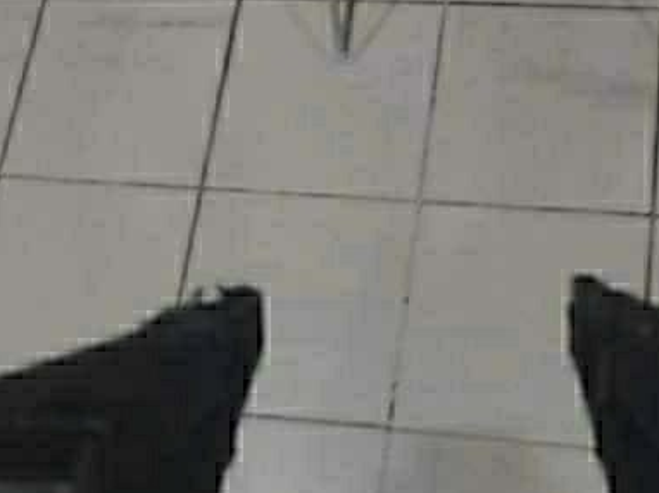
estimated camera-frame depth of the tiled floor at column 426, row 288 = 4.4ft.
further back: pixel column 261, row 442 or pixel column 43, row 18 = Pixel column 43, row 18.
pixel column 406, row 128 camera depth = 4.6ft.
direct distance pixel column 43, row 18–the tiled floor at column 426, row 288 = 2.1ft.
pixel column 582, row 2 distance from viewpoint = 4.6ft.
